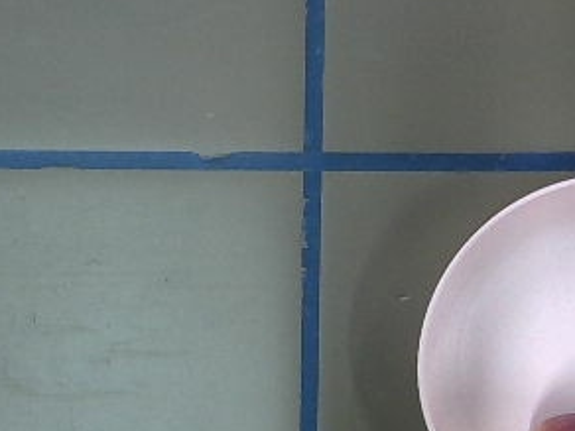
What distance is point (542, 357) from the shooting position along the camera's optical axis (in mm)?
498

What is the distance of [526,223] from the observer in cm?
48.0

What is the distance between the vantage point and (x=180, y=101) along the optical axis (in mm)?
492

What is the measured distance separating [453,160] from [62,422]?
25.7cm

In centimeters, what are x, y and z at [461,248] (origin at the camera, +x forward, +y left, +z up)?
(47.0, -8.9, -1.7)

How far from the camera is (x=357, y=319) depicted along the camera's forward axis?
500mm

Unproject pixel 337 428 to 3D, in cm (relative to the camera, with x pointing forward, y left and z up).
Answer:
(50.3, -2.8, -11.8)

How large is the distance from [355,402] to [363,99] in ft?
0.54

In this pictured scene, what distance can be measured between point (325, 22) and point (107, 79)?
0.388ft

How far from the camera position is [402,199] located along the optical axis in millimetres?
496

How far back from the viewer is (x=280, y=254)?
497 mm

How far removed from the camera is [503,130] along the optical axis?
495mm

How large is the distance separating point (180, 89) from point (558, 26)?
200mm

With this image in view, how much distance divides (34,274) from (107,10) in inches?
5.70

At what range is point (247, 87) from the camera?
19.37 inches

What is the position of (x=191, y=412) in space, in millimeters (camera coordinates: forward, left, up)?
(501, 53, -109)

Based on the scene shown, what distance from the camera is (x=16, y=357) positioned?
49.9 cm

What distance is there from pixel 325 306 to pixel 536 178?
0.13m
